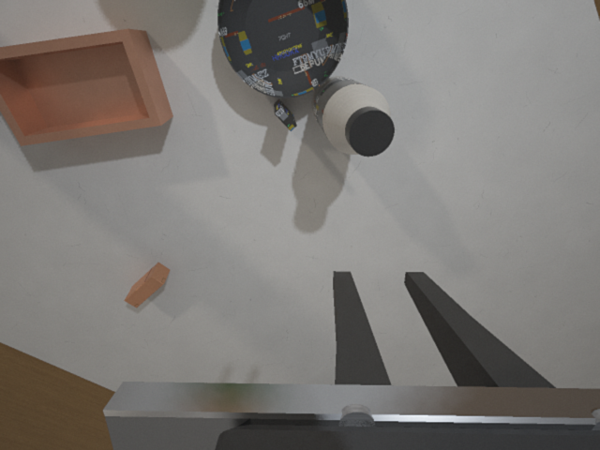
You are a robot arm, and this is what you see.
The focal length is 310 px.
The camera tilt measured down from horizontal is 60 degrees.
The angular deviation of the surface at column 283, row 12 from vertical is 90 degrees.
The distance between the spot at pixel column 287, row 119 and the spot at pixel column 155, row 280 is 0.240 m.
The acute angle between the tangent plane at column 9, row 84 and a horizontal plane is 90 degrees.
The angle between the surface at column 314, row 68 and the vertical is 40 degrees.
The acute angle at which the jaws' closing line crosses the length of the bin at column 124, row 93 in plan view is 7 degrees.
